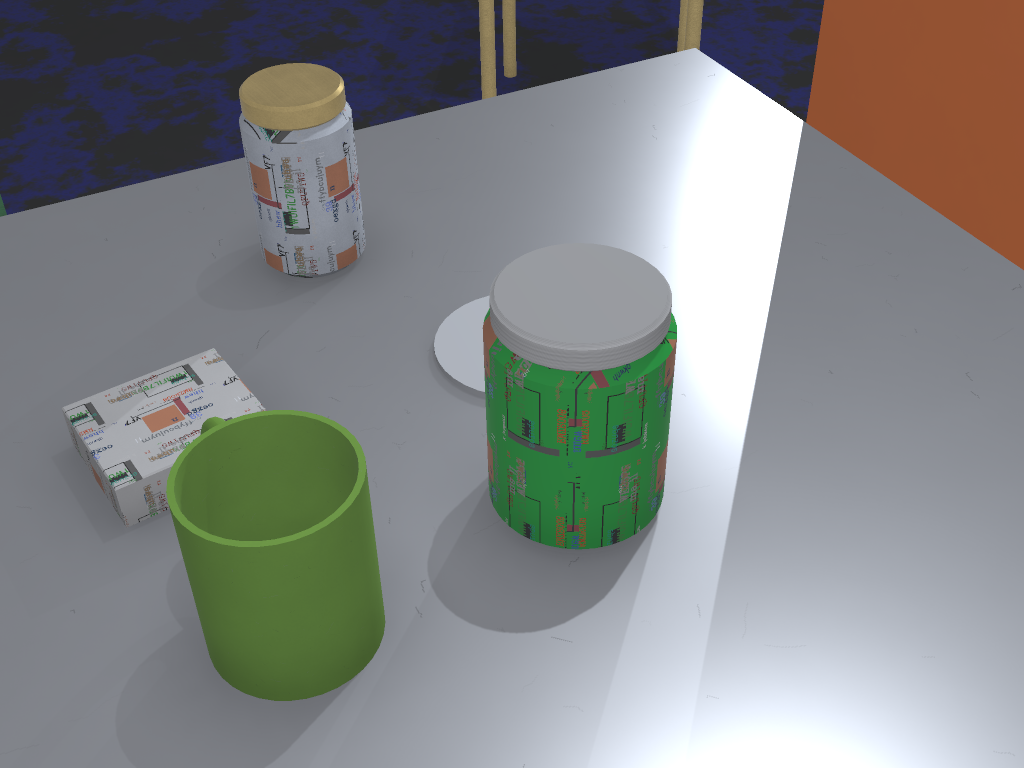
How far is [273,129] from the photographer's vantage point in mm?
706

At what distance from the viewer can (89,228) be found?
2.696ft

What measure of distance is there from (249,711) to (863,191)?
545 mm

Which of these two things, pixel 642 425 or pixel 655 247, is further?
pixel 655 247

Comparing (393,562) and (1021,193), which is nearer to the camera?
(393,562)

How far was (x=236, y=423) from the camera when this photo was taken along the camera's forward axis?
0.523 meters

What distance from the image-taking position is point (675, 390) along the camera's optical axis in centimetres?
68.3

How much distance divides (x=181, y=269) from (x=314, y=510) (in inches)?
11.13

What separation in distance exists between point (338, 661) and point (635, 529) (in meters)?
0.155

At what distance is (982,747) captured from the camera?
505 mm

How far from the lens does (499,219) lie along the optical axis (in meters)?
0.822

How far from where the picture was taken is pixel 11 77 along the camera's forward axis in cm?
279.5

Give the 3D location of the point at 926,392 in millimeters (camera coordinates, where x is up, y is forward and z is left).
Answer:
(-5, 678, -227)

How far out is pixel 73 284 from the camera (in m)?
0.772

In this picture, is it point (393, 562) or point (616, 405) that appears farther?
point (393, 562)

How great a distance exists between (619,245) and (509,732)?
373mm

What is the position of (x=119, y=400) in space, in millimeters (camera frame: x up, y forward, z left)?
(-9, 642, 204)
